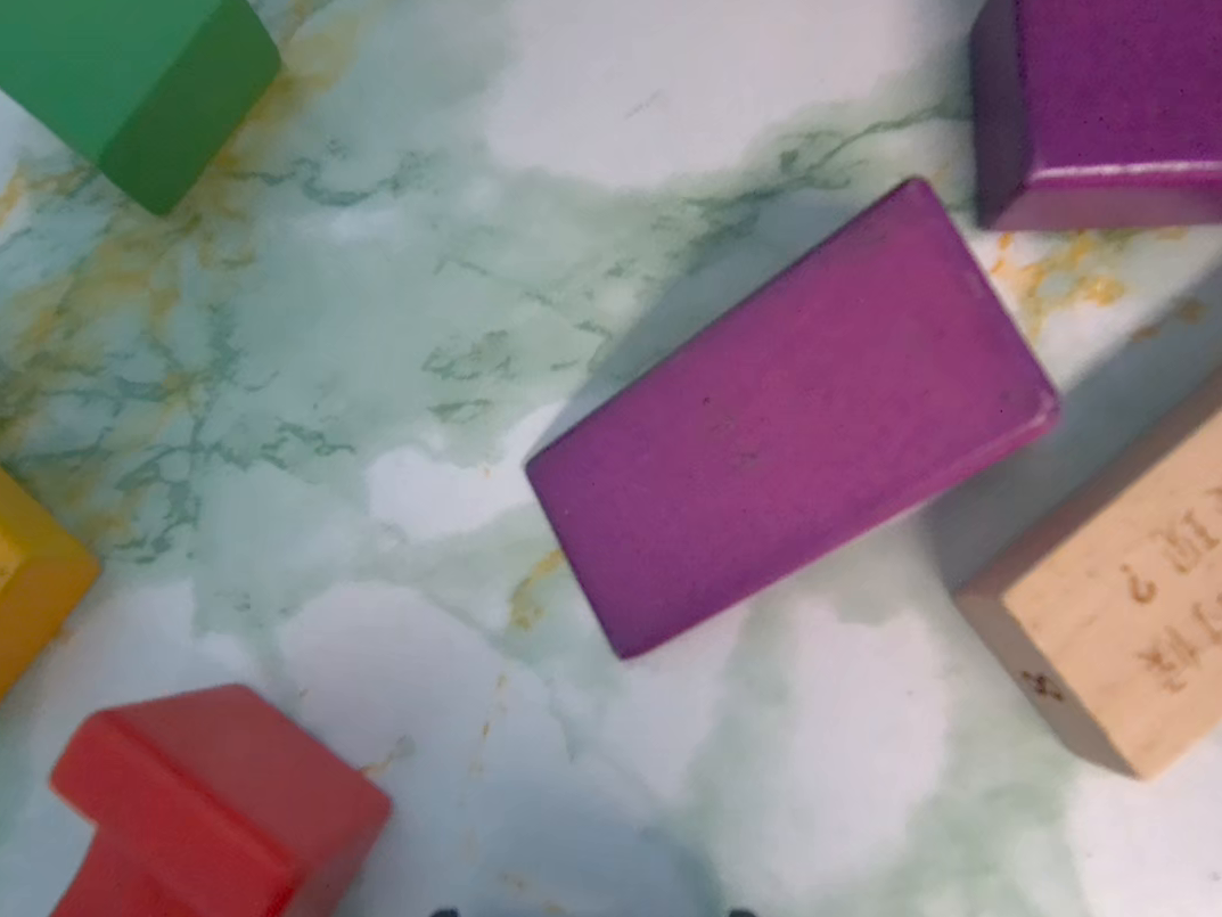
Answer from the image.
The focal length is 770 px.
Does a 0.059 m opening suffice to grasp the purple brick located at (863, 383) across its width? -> yes
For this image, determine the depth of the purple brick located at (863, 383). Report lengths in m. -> about 0.09 m
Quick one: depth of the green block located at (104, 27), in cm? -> about 10 cm
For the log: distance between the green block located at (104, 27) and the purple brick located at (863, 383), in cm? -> about 11 cm
